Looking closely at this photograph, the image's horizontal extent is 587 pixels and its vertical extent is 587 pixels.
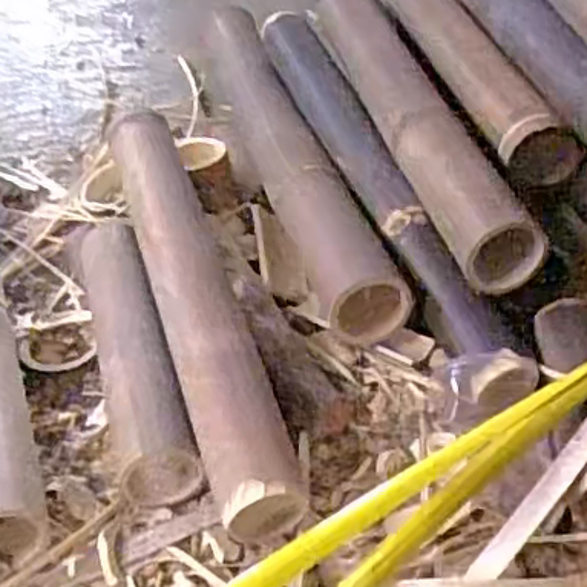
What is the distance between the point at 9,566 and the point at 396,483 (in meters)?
0.285

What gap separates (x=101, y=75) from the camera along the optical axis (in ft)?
4.011

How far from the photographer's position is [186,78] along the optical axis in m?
1.183

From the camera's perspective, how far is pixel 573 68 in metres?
0.824

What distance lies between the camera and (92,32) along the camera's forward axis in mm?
1322

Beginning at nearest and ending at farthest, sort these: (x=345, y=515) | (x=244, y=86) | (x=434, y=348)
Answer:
(x=345, y=515) → (x=434, y=348) → (x=244, y=86)

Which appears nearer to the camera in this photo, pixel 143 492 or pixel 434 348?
pixel 143 492

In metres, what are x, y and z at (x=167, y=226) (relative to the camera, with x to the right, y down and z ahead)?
(-0.110, -0.059, 0.777)

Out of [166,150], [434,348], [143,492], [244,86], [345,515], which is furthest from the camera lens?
[244,86]

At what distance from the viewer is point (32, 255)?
36.76 inches

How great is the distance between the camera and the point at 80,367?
0.803m

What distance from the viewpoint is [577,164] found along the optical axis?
29.99 inches

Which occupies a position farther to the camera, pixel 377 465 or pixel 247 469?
pixel 377 465

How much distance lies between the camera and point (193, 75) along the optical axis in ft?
3.849

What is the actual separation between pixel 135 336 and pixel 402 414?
0.231 metres

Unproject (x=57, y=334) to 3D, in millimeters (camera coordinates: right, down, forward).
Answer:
(-222, 39, 840)

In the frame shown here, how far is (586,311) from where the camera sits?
0.755m

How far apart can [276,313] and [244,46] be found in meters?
0.446

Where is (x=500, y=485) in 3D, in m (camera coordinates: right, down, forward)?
(0.152, 0.140, 0.636)

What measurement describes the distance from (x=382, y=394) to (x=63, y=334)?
310 mm

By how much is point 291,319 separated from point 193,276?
0.110 m

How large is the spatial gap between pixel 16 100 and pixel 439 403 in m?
0.768

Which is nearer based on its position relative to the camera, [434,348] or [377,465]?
[377,465]
